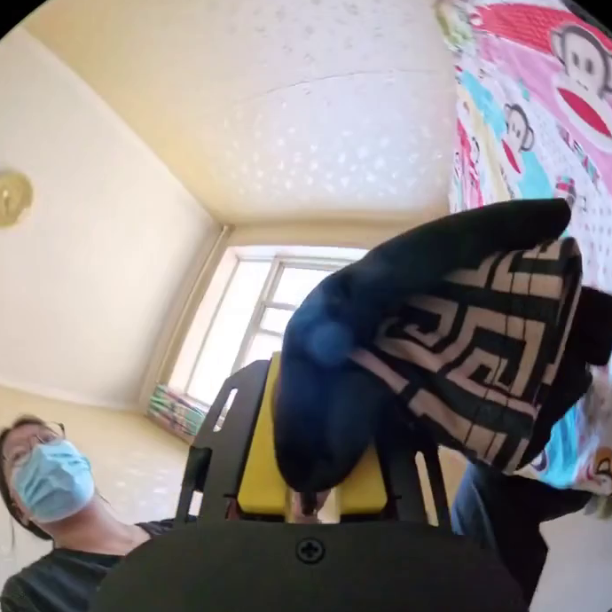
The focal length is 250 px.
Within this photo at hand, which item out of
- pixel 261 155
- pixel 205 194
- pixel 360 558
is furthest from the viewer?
pixel 205 194

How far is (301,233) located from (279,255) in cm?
38.1

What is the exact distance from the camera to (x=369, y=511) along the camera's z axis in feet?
0.159

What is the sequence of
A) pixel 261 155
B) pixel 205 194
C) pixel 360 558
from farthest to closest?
pixel 205 194, pixel 261 155, pixel 360 558

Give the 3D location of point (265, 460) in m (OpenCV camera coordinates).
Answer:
(-0.012, 0.044, 0.062)

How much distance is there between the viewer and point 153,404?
2238 millimetres

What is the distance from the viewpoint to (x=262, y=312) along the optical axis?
261.6 centimetres

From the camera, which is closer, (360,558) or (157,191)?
(360,558)

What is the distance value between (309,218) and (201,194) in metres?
1.188

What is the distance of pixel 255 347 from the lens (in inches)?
98.40

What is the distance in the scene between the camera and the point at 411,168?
1538mm

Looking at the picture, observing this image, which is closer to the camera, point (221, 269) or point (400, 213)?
point (400, 213)

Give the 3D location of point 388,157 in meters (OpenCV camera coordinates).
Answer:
(0.548, -1.036, 1.530)

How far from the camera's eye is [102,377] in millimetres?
1893

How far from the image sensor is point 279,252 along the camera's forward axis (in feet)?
8.745

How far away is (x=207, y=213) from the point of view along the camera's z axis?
2758 mm

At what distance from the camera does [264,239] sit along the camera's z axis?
266.0 centimetres

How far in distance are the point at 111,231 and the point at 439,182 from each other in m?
2.633

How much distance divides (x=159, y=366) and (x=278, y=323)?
1.448 metres

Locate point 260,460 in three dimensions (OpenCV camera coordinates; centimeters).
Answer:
(-1.4, 4.4, 6.2)

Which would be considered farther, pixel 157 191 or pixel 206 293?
pixel 206 293

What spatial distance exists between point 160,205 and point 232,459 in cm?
278.2

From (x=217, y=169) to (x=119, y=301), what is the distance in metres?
1.513
